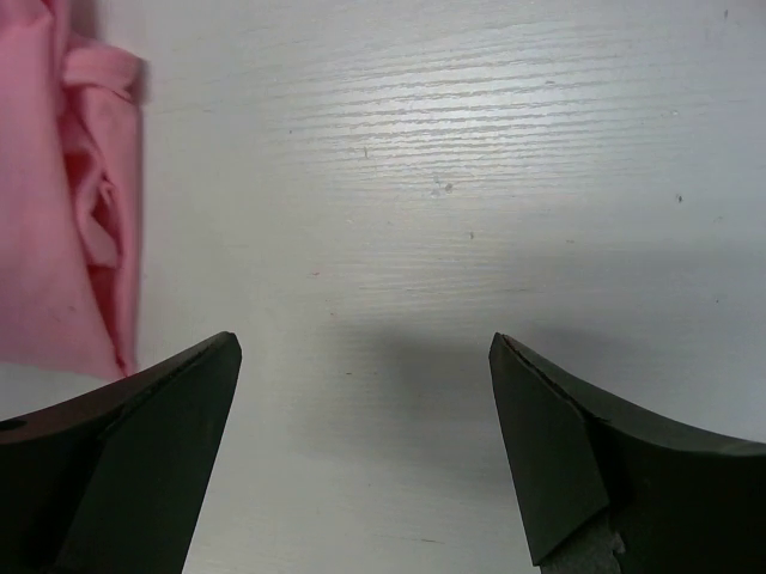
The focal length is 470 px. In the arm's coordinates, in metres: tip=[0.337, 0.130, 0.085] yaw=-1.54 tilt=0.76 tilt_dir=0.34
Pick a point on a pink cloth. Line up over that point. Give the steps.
Pink cloth: pixel (67, 110)
Going straight down, the gripper lands at: (414, 304)
Error right in the picture ~ -0.176 m
Error up in the picture ~ 0.092 m
Picture right, in the arm's axes = (cos(yaw), sin(yaw)) = (cos(-1.54), sin(-1.54)) = (0.031, -1.000)
Picture up, in the arm's axes = (-sin(yaw), cos(yaw)) = (1.000, 0.031)
Move = error right * picture right + error up * picture up = -0.176 * (0.031, -1.000) + 0.092 * (1.000, 0.031) = (0.087, 0.179) m
Target = tip + move = (0.337, 0.130) + (0.087, 0.179) = (0.424, 0.309) m
Distance to move = sqrt(0.087**2 + 0.179**2) = 0.199 m
Lined up already (within 0.02 m)? 0.199 >= 0.02, so no
